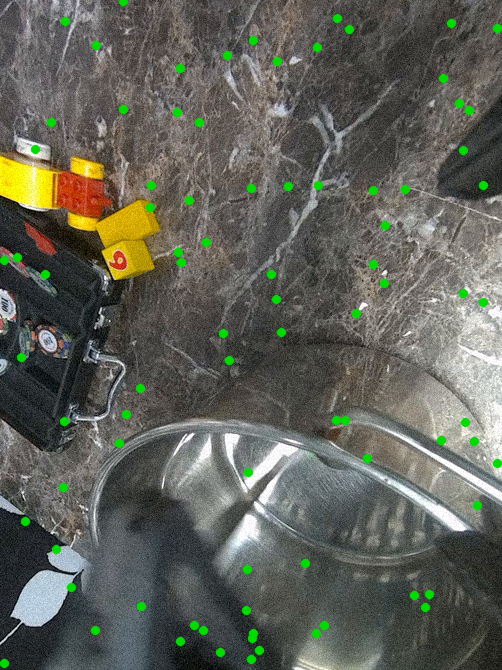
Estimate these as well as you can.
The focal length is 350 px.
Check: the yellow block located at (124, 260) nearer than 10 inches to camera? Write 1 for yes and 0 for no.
0
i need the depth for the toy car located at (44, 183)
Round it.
13 inches.
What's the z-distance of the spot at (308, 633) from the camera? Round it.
11 inches.
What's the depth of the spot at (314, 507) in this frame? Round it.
13 inches.
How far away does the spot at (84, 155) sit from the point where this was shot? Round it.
14 inches.
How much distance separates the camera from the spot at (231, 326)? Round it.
14 inches.
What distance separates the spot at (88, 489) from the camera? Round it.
20 inches.
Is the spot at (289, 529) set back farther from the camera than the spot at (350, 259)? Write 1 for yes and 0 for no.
1
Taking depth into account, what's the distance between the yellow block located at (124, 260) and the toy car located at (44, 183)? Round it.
3 inches.
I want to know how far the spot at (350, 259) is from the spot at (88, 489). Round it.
19 inches.
